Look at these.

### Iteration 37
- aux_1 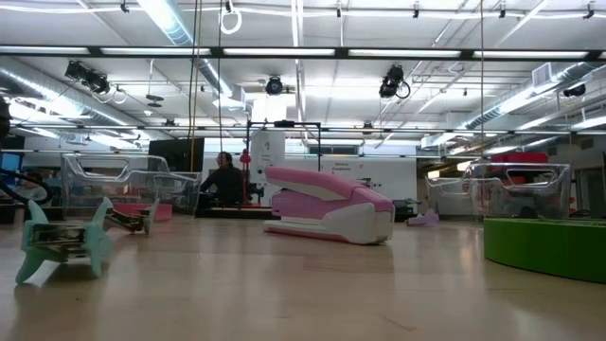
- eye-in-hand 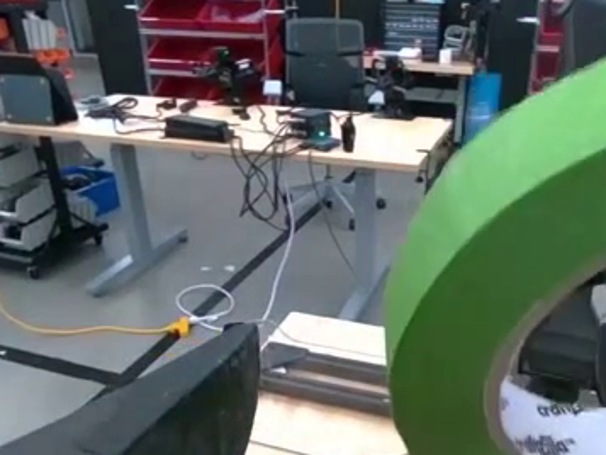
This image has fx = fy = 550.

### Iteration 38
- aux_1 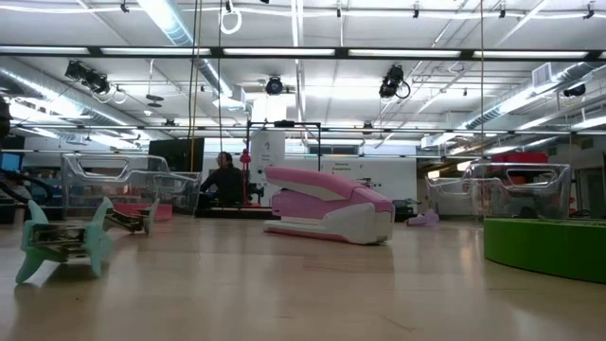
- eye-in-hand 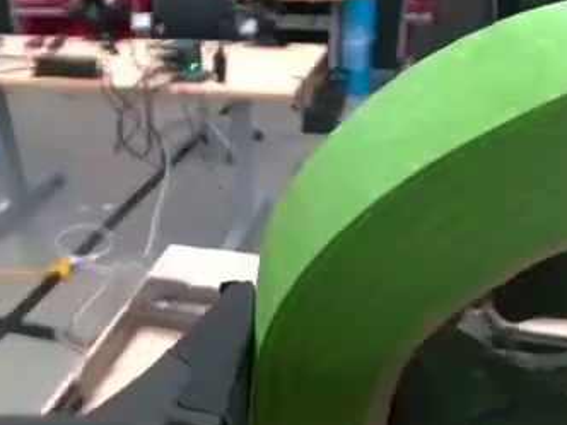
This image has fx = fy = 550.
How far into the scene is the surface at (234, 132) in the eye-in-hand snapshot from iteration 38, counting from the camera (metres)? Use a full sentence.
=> Looking through the camera, the surface at (234, 132) in the eye-in-hand snapshot from iteration 38 is about 2.72 m away.
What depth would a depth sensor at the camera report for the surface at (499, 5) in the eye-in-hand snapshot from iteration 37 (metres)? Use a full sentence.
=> The surface at (499, 5) in the eye-in-hand snapshot from iteration 37 appears at a camera distance of 4.07 m.
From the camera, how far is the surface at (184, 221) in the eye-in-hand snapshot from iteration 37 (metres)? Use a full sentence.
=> The camera depth at the surface at (184, 221) in the eye-in-hand snapshot from iteration 37 is 3.55 m.
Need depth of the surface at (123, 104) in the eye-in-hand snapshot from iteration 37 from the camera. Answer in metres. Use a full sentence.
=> In camera coordinates, the surface at (123, 104) in the eye-in-hand snapshot from iteration 37 has a depth of 2.68 m.
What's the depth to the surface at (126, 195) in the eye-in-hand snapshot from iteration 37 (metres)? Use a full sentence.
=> The surface at (126, 195) in the eye-in-hand snapshot from iteration 37 is at a depth of 2.90 m.
